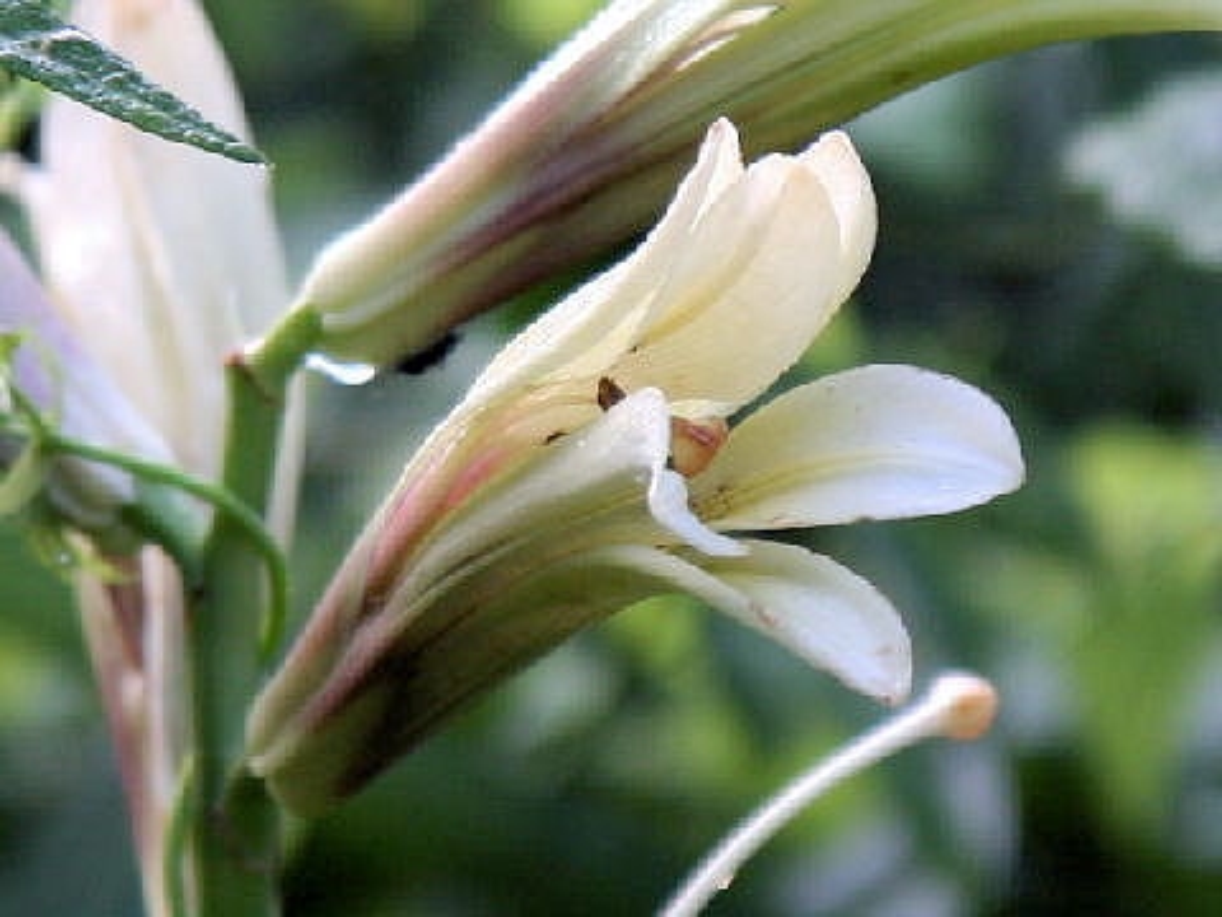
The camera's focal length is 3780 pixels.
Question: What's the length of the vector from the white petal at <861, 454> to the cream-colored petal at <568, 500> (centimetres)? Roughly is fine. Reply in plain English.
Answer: The distance from the white petal at <861, 454> to the cream-colored petal at <568, 500> is 4 centimetres.

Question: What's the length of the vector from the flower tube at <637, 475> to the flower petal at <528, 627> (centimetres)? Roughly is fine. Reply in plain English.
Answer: The distance from the flower tube at <637, 475> to the flower petal at <528, 627> is 5 centimetres.

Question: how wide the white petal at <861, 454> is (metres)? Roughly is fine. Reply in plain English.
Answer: Measured across, the white petal at <861, 454> comes to 0.02 metres.

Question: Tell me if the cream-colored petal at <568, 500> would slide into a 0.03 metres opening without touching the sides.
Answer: yes

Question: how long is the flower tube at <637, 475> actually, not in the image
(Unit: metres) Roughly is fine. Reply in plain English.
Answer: The actual length of the flower tube at <637, 475> is close to 0.12 metres.

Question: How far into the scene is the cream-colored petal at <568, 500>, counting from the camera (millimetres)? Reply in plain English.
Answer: The distance from the camera to the cream-colored petal at <568, 500> is 538 millimetres.

